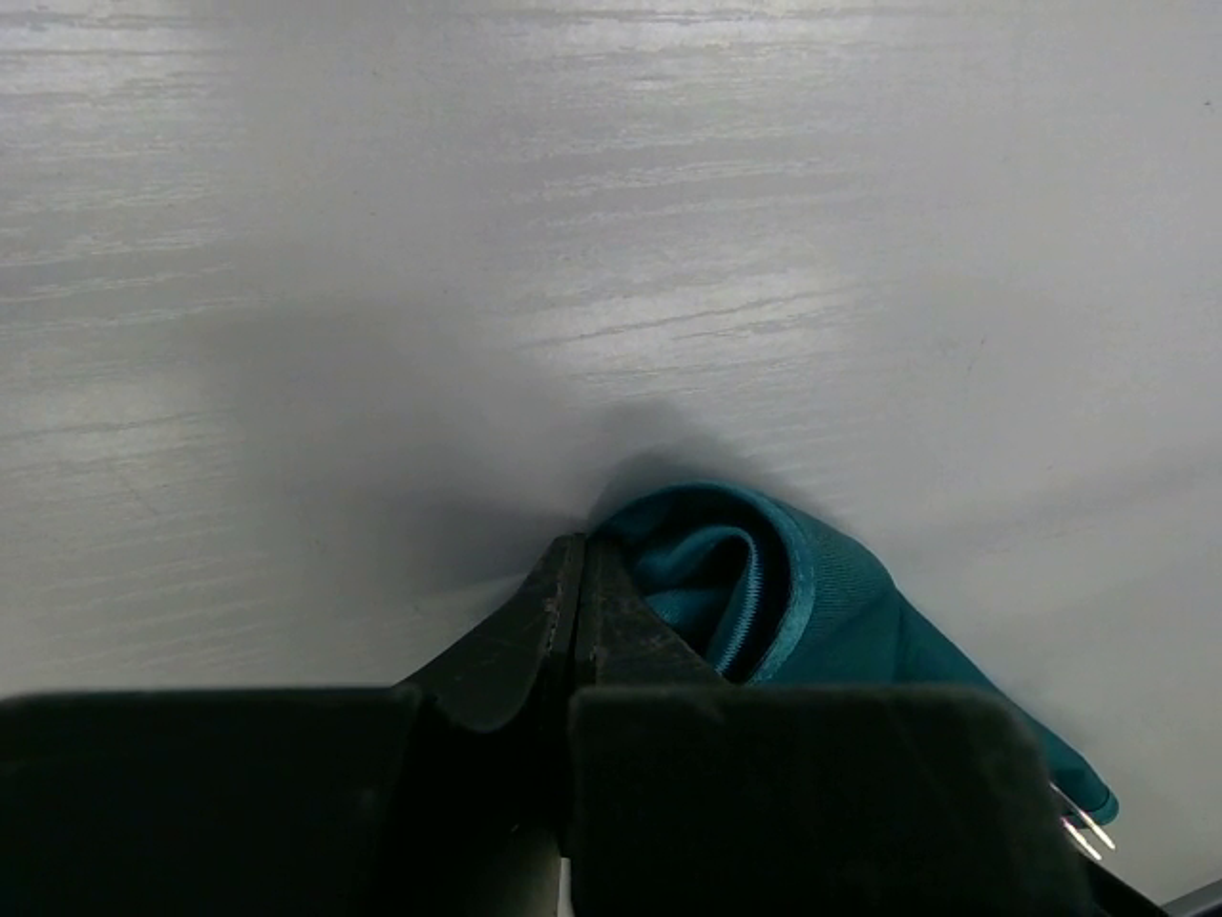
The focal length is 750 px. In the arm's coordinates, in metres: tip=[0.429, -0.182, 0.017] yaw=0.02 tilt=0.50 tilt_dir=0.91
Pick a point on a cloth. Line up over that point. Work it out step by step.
Cloth: pixel (766, 591)
Spot straight below the gripper: (585, 547)
Gap right in the image ≈ 0.035 m
Gap up in the image ≈ -0.010 m
Image right, in the arm's axes = (cos(yaw), sin(yaw)) = (cos(0.02), sin(0.02)) = (1.000, 0.020)
Image up, in the arm's axes = (-sin(yaw), cos(yaw)) = (-0.020, 1.000)
Move = gap right · image right + gap up · image up = 0.035 · (1.000, 0.020) + (-0.010) · (-0.020, 1.000) = (0.035, -0.009) m
New position = tip + move = (0.429, -0.182) + (0.035, -0.009) = (0.464, -0.191) m
Length of the move = √(0.035² + (-0.009)²) = 0.036 m
Lined up before moving (within 0.02 m)? 0.036 ≥ 0.02, so no
